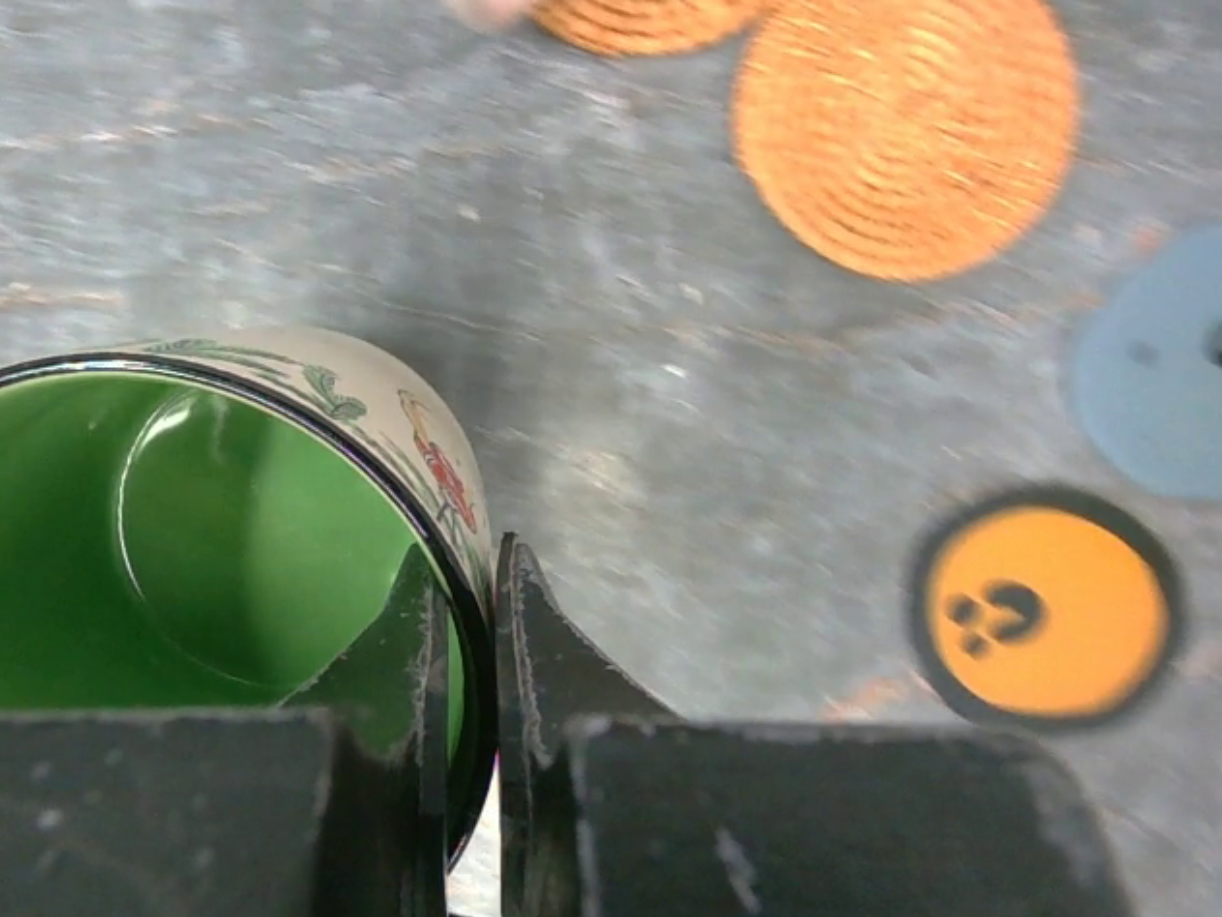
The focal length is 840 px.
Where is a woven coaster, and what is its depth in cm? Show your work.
Location: (903, 120)
Edge pixels: (733, 140), (1072, 140)
Span in the image = 1072 - 733 = 339 px
Actual span ≈ 10.3 cm
Depth = focal length × actual span / span in the image = 840 × 10.3 / 339 = 25.5 cm
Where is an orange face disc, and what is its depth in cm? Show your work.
Location: (1047, 581)
Edge pixels: (911, 608), (1182, 608)
Span in the image = 1182 - 911 = 271 px
Actual span ≈ 8.7 cm
Depth = focal length × actual span / span in the image = 840 × 8.7 / 271 = 27.0 cm
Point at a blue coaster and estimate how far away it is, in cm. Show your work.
Location: (1193, 347)
Edge pixels: (1191, 233), (1191, 496)
Span in the image = 496 - 233 = 263 px
Actual span ≈ 8.2 cm
Depth = focal length × actual span / span in the image = 840 × 8.2 / 263 = 26.2 cm
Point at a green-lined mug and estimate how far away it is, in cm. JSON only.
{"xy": [118, 532], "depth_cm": 17.3}
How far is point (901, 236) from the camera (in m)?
0.254
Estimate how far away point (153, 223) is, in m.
0.256
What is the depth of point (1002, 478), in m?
0.263
